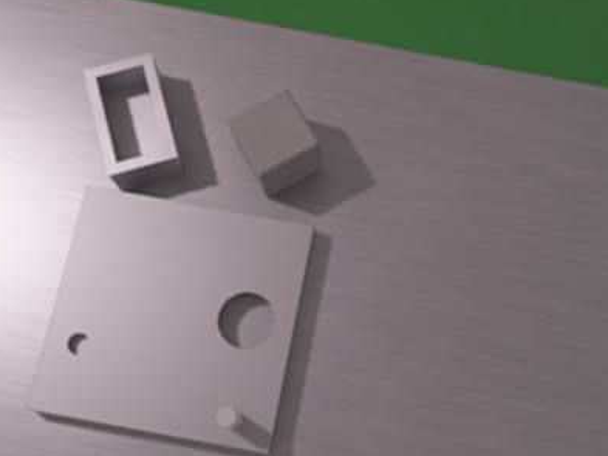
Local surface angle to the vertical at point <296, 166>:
1 degree
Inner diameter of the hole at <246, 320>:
0.04 m
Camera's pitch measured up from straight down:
17 degrees
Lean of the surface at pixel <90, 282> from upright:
90 degrees
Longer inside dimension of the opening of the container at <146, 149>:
0.06 m
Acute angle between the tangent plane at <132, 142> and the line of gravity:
90 degrees
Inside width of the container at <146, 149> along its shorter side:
0.03 m
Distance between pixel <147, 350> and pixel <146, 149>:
0.14 m
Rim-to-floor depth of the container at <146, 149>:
0.02 m
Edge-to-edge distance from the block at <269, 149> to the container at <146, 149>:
0.04 m
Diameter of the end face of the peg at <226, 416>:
0.01 m
